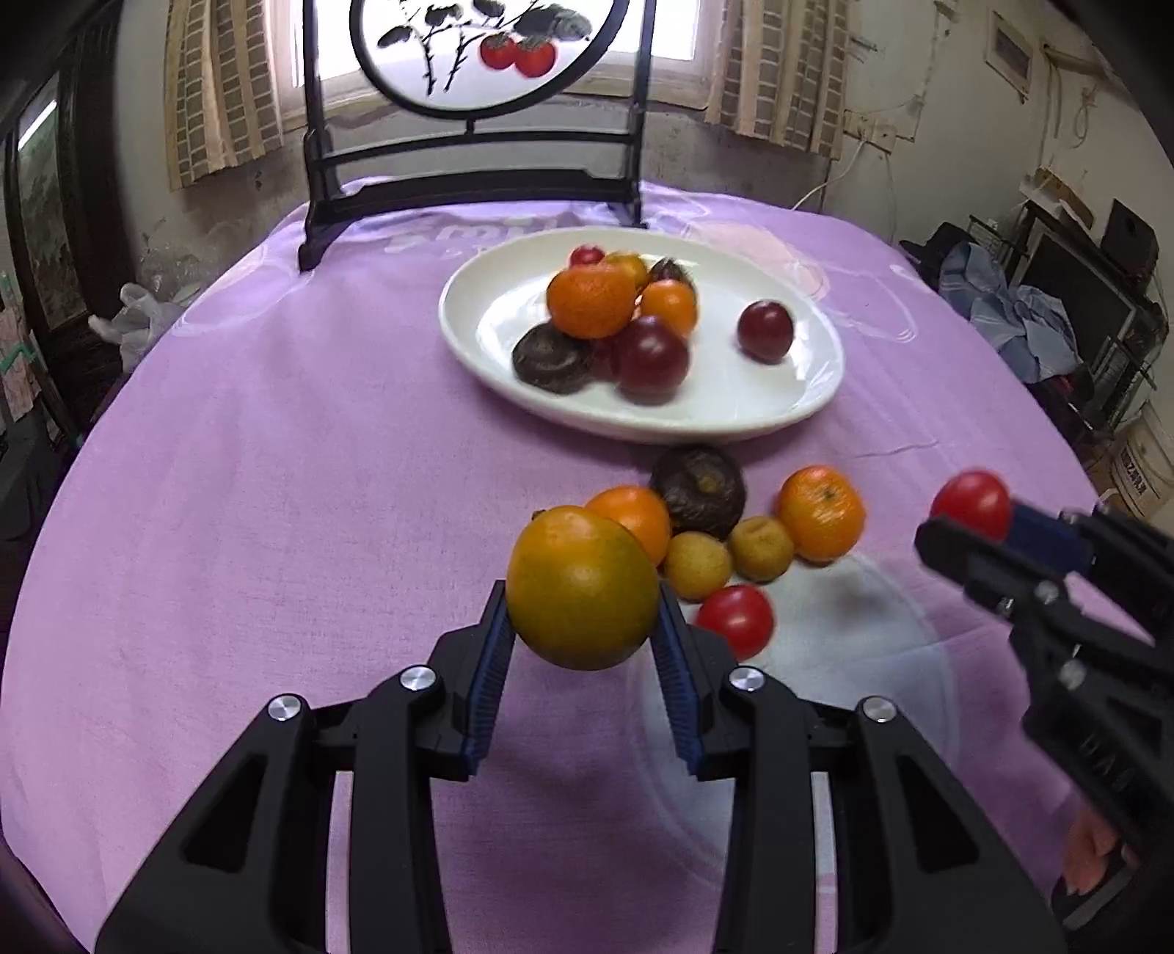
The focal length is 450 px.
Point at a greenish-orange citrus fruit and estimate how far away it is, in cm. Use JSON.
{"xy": [582, 591], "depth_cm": 9.4}
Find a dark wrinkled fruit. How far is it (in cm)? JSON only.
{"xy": [700, 489], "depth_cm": 18.0}
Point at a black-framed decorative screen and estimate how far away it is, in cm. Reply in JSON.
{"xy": [477, 108], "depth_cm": 32.3}
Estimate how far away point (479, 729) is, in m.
0.073
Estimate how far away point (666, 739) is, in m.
0.136
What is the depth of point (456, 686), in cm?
7.8
